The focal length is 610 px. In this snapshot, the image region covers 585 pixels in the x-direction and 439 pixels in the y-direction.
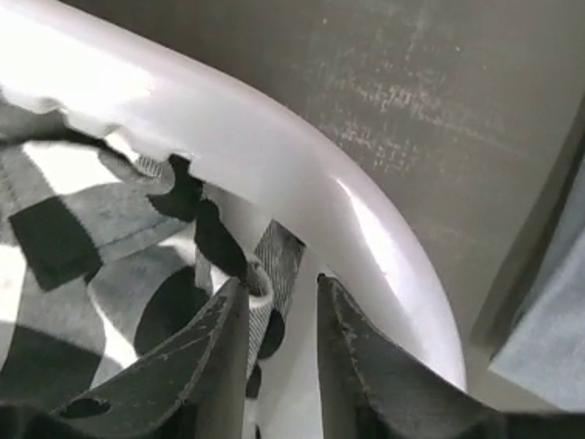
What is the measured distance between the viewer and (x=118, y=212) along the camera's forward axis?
0.232 metres

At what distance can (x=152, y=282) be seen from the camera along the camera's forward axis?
238 millimetres

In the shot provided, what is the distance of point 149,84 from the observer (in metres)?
0.137

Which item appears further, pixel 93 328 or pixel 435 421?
pixel 93 328

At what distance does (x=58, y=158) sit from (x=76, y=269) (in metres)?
0.044

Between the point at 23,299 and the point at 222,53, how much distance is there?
12.8 cm

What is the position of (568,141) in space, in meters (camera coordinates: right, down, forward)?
(0.126, -0.036, 0.273)

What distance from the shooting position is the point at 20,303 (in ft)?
0.801

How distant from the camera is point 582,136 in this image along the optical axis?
273 millimetres

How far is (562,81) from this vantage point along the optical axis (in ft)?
0.863

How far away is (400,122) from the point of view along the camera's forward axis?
264 mm

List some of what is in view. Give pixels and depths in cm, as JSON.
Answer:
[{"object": "shirt", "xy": [5, 234], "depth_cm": 23.6}]

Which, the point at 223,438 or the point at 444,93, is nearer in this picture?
the point at 223,438

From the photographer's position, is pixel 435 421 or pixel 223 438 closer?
pixel 435 421

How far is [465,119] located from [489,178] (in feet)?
0.102

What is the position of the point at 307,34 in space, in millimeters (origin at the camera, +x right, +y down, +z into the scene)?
(6, -76, 248)

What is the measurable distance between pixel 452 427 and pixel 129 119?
0.104 meters

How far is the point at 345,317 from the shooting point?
11.5 cm
